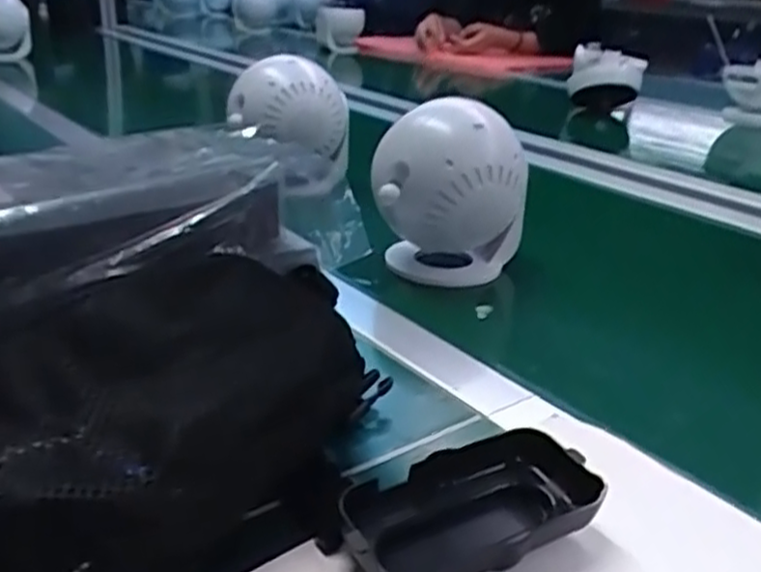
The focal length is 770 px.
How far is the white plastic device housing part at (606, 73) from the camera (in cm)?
122.9
